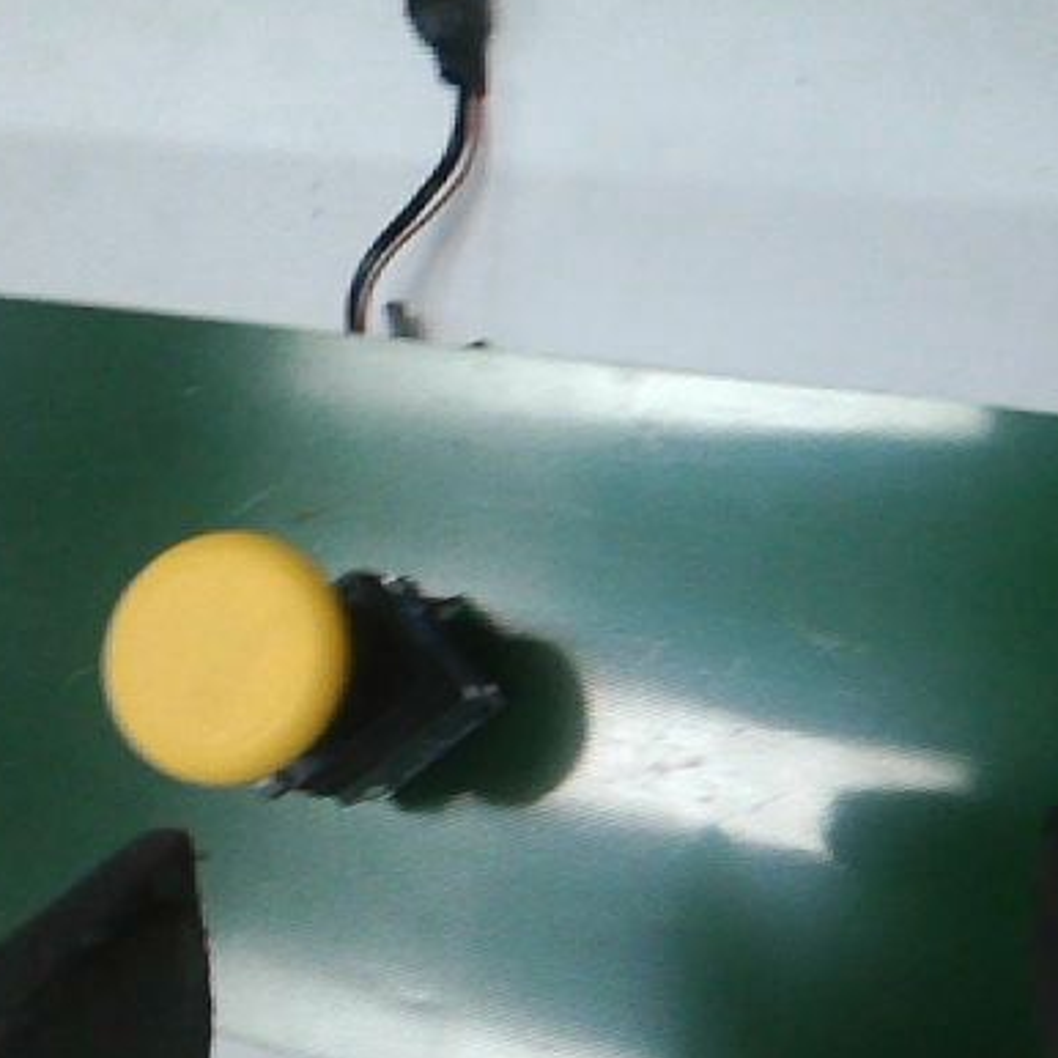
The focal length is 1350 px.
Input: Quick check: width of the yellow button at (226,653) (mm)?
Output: 33 mm
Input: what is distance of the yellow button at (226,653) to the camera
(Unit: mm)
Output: 179 mm
